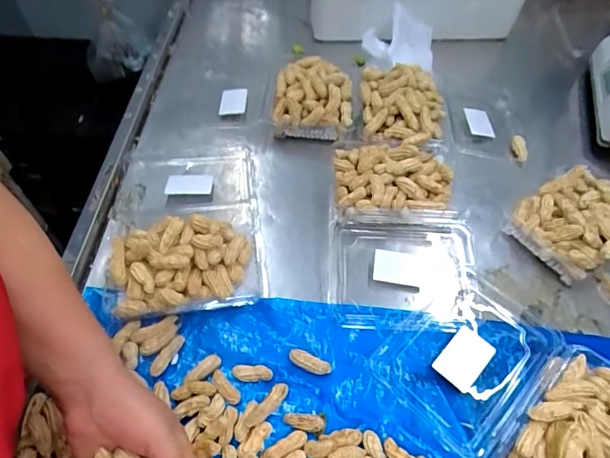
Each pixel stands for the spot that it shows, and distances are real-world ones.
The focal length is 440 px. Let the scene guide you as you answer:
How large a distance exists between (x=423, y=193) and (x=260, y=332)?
26.5cm

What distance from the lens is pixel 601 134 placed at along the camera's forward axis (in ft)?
2.104

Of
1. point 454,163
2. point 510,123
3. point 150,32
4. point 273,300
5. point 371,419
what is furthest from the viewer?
point 150,32

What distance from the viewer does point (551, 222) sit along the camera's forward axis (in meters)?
0.519

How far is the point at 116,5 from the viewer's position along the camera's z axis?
1.032 metres

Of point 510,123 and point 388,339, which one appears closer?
point 388,339

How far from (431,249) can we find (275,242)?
0.193 meters

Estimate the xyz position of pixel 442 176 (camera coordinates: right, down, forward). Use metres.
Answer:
(0.177, -0.068, 0.567)

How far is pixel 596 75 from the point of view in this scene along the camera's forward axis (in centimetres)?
70.7

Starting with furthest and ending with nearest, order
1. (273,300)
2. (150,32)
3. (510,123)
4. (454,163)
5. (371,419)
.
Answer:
(150,32) > (510,123) > (454,163) > (273,300) > (371,419)

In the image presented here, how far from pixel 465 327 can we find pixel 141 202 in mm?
422

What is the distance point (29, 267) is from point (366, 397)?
0.321 meters

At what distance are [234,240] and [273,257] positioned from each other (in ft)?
0.205

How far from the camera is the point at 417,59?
0.821 metres

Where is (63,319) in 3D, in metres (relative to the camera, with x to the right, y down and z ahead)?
(-0.187, 0.071, 0.341)

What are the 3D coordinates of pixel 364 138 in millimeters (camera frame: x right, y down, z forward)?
(85, -130, 625)

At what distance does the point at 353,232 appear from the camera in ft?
1.741

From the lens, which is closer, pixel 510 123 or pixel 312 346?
pixel 312 346

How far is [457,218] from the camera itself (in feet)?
1.721

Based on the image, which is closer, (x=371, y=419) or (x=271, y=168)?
(x=371, y=419)

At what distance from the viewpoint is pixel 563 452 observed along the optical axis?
360 mm

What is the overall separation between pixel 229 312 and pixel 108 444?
0.593 ft

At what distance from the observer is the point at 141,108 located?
0.658 metres
